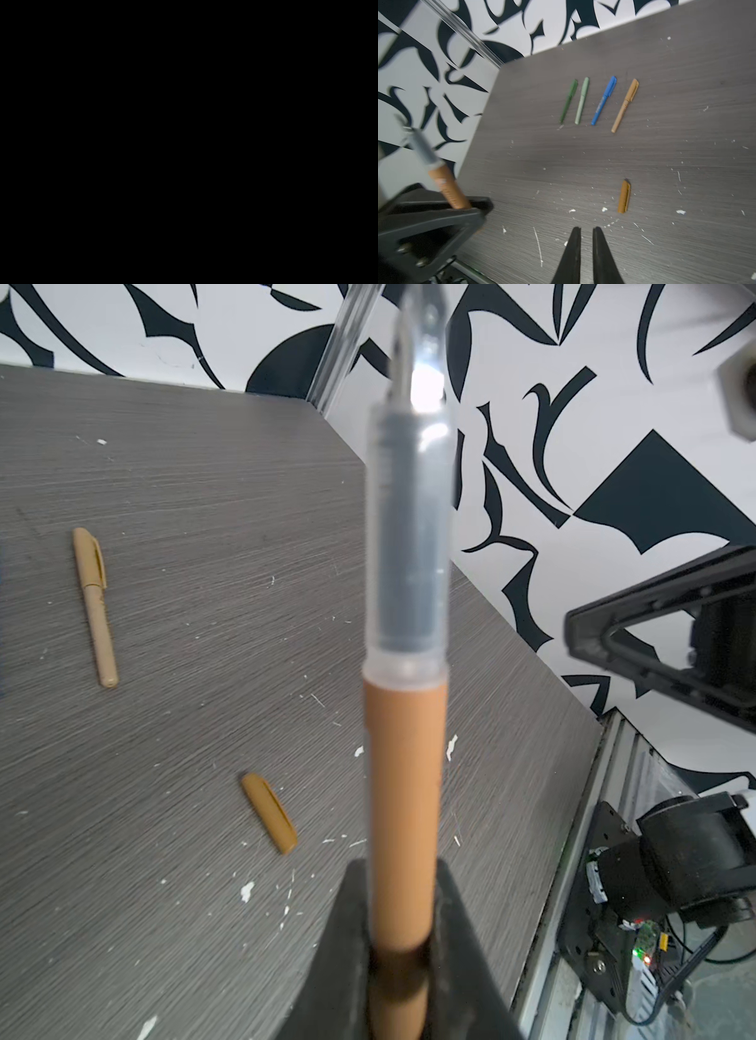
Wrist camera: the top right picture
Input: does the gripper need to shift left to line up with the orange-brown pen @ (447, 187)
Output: yes
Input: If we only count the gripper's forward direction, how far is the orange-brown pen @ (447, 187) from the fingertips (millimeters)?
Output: The orange-brown pen @ (447, 187) is 48 millimeters ahead.
